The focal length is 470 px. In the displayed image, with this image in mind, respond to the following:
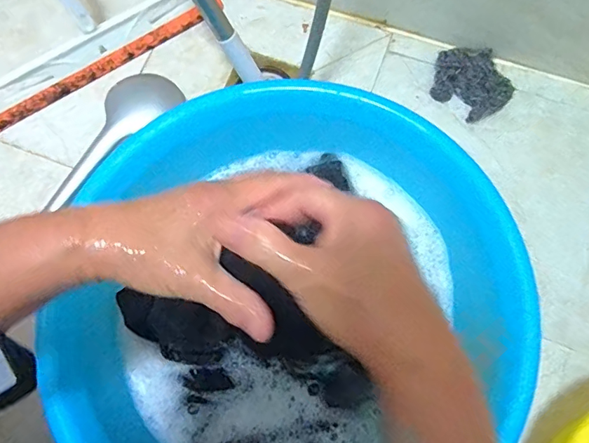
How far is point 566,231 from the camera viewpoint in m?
0.552

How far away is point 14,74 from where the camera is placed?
1.875ft

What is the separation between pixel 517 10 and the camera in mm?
553

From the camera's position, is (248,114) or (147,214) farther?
(248,114)

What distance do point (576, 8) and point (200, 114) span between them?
0.440 meters

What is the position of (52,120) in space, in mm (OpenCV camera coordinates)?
(-314, -131, 609)

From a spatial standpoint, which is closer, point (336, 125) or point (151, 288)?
point (151, 288)

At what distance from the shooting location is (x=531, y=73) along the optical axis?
0.609 meters

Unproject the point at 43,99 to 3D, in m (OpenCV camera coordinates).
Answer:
(-0.324, -0.157, 0.602)

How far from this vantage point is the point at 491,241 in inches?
17.03

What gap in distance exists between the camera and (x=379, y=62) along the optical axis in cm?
62.4

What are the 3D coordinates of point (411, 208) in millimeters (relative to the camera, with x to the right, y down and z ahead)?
(122, -14, 489)

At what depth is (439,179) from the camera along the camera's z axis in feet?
1.500

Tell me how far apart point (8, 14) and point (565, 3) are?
717 millimetres

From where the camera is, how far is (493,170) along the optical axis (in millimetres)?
580

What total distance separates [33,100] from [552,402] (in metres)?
0.705

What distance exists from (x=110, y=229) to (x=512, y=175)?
0.489 m

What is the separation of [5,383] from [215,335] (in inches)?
9.34

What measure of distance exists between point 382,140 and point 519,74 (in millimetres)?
272

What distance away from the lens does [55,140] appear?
605 mm

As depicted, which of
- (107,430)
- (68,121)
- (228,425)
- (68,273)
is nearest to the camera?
(68,273)

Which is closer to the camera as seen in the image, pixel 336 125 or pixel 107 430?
pixel 107 430

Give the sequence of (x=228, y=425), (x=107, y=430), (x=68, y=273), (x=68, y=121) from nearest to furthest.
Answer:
(x=68, y=273) < (x=107, y=430) < (x=228, y=425) < (x=68, y=121)
